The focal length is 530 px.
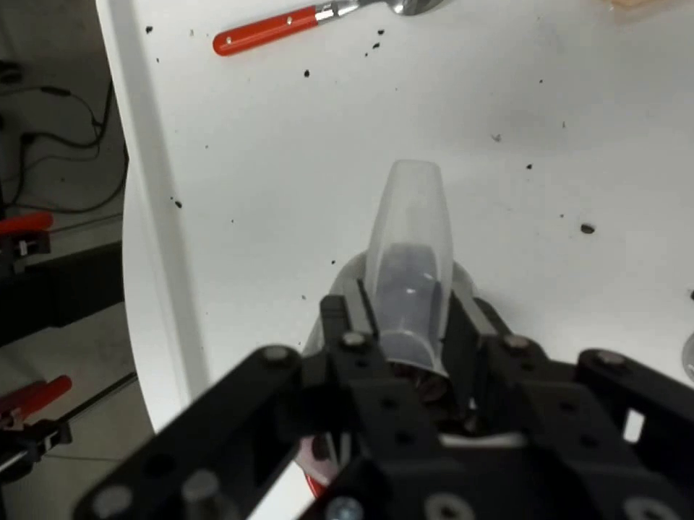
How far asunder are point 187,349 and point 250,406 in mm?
382

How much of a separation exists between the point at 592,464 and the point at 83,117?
1495 mm

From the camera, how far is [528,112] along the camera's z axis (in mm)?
352

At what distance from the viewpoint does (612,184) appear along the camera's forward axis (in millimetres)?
347

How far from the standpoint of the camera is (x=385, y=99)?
0.376 m

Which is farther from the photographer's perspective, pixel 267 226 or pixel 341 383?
pixel 267 226

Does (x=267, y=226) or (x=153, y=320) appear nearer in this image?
(x=267, y=226)

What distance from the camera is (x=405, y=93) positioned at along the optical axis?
371mm

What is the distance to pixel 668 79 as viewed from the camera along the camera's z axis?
0.329 metres

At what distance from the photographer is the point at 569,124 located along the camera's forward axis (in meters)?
0.348

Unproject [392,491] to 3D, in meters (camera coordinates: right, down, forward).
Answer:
(0.006, 0.033, 0.077)

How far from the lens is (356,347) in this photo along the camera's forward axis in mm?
127

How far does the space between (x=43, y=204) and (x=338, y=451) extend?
62.43 inches

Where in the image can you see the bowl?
(314, 484)

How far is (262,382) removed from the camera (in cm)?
11.0

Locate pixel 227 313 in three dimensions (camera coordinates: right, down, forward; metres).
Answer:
(-0.104, 0.046, 0.453)

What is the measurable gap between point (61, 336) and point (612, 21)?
1664 mm

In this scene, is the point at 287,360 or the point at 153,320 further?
the point at 153,320
